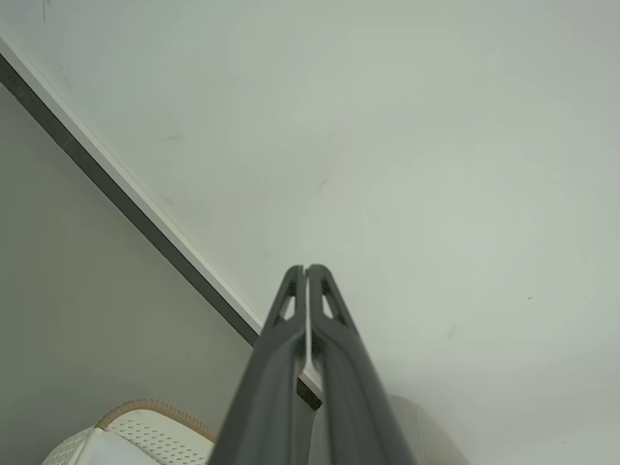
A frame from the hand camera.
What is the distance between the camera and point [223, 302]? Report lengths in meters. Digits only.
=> 0.760
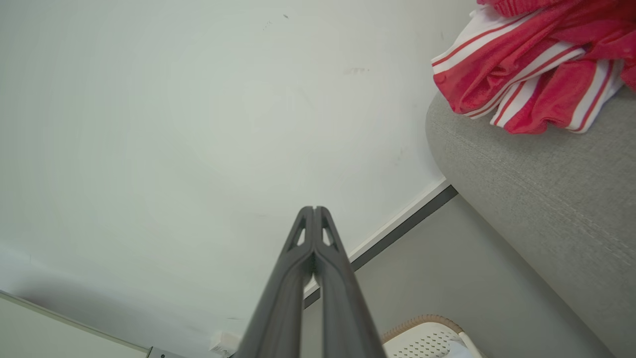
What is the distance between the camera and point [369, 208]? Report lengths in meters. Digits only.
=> 0.693
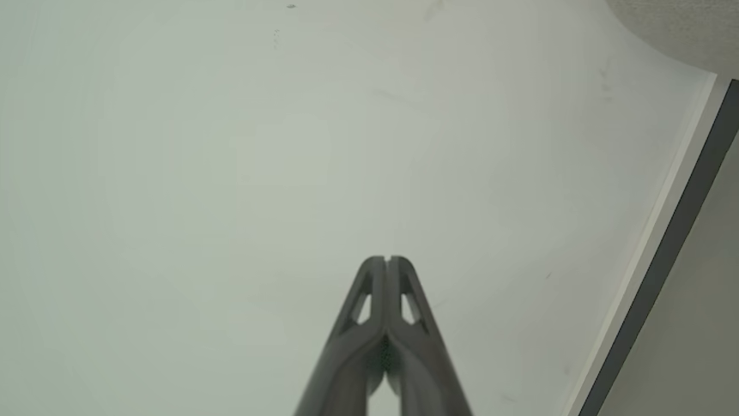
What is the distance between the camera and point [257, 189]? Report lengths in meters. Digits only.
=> 0.587
